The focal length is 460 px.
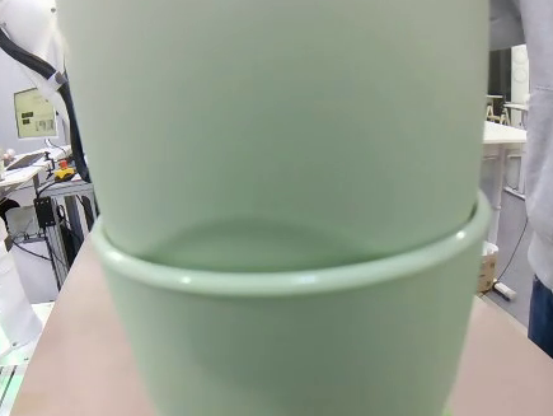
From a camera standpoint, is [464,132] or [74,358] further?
[74,358]

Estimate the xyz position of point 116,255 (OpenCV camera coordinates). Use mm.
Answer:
(-28, 8, 76)

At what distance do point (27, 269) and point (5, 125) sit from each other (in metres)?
3.457

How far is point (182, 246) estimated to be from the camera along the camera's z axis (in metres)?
0.068

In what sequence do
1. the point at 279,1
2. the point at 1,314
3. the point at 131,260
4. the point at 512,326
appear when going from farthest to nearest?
the point at 1,314 → the point at 512,326 → the point at 131,260 → the point at 279,1

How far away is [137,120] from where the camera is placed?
0.063 metres

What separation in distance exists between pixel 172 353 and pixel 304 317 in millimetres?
26

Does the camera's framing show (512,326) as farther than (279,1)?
Yes

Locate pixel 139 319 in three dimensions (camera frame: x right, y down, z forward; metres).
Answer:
(-0.024, 0.019, 0.077)

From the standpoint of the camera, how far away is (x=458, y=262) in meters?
0.072

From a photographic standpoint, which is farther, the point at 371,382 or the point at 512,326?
the point at 512,326

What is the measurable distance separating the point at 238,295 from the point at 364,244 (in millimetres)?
20

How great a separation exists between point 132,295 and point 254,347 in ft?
0.076

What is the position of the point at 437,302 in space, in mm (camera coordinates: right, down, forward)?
(27, 15, 72)

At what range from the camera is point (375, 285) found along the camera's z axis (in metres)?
0.065

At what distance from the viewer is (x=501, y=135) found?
1.994 meters

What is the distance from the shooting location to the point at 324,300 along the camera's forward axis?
2.54 inches

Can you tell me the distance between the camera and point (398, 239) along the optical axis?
0.220 feet

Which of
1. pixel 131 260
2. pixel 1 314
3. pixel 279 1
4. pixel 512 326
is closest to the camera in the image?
pixel 279 1

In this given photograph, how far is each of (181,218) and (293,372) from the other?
0.030m

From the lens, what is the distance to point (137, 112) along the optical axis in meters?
0.063

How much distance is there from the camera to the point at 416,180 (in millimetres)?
65

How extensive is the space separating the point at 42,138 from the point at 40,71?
9.828 ft
